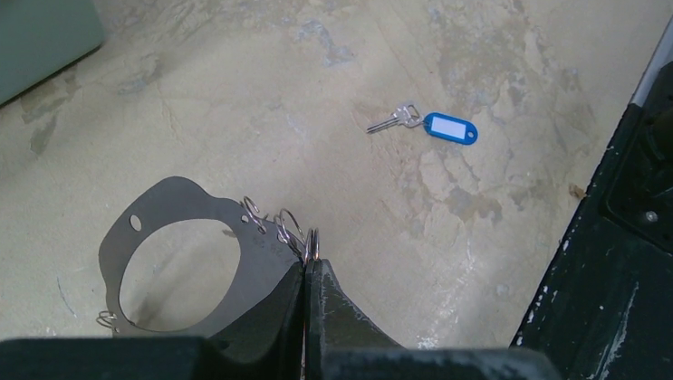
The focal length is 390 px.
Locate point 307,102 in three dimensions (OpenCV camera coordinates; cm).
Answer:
(-2.5, -7.4, 33.1)

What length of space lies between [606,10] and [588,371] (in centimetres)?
37.3

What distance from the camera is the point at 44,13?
0.26 m

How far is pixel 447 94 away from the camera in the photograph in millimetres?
354

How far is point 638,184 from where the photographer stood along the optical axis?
0.34 metres

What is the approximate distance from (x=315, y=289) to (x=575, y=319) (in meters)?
0.27

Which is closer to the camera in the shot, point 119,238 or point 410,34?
point 119,238

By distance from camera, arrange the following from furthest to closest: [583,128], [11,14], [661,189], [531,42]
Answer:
[531,42], [583,128], [661,189], [11,14]

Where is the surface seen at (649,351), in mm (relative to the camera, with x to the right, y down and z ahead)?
(235, 121, 287)

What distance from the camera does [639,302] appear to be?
0.989 ft

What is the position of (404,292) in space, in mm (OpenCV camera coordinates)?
(50, 76, 286)

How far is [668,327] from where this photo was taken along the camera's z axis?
29.6 cm

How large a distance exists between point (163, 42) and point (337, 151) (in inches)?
6.98

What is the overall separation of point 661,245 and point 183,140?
398mm

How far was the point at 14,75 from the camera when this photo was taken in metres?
0.28

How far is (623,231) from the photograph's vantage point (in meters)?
0.33

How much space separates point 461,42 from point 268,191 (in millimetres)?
238

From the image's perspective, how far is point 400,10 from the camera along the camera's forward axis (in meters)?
0.38

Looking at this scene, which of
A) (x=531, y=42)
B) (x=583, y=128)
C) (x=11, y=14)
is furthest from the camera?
(x=531, y=42)

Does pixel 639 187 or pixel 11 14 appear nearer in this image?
pixel 11 14

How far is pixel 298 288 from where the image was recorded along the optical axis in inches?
4.68

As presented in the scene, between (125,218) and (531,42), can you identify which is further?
(531,42)

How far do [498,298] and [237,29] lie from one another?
314 mm
